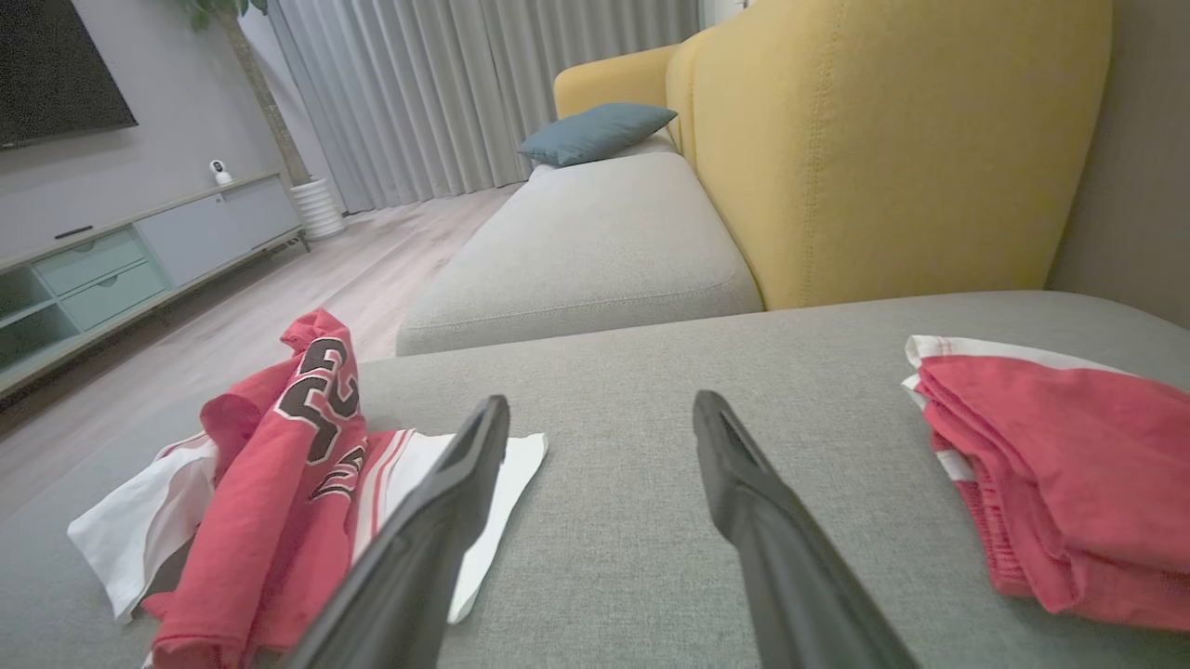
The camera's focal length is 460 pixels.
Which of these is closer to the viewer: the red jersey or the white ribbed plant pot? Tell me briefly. Pretty sure it's the red jersey.
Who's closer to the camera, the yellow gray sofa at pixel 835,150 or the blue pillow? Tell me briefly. The yellow gray sofa, it seems.
